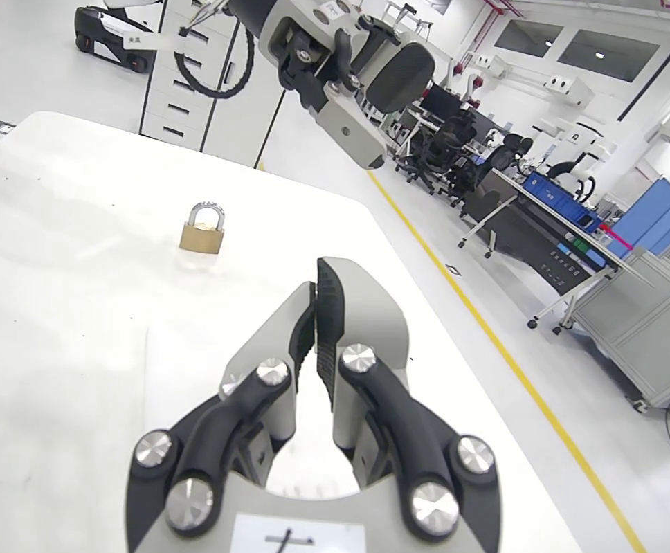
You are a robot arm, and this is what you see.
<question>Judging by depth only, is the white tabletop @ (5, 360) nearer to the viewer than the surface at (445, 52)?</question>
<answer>yes</answer>
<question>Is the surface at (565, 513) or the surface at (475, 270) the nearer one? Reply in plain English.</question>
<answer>Closer: the surface at (565, 513)</answer>
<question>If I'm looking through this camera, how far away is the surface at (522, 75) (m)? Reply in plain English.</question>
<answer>The depth is 5.82m.</answer>
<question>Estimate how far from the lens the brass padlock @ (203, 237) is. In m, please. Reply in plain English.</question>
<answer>Looks like 0.37m.</answer>
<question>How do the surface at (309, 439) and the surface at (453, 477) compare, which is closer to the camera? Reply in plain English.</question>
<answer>It looks like the surface at (453, 477) is nearer.</answer>
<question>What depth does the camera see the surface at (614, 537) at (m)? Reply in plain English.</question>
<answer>Around 1.31m.</answer>
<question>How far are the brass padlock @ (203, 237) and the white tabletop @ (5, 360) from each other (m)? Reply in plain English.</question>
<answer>Around 0.22m, point to point.</answer>
